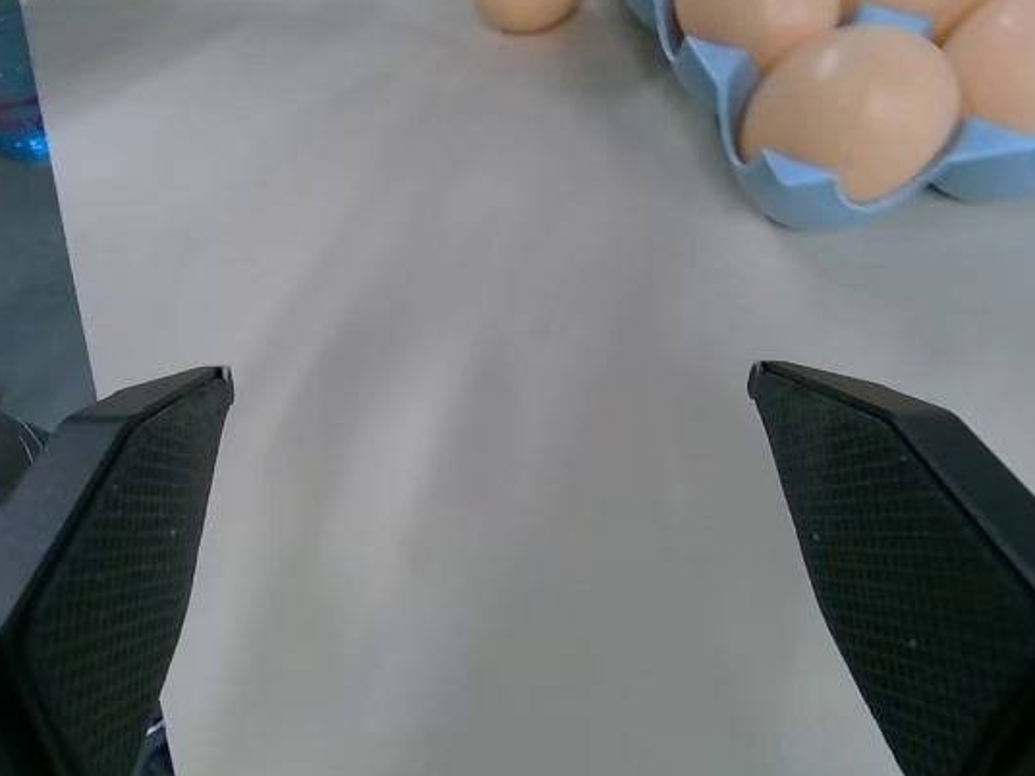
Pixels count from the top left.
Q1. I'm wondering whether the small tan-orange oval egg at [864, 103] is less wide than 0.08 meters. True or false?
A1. True

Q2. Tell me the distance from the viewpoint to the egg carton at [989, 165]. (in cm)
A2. 17.7 centimeters

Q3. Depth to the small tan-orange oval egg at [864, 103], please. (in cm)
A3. 16.9 centimeters

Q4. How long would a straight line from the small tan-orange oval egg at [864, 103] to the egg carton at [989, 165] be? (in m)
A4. 0.037 meters

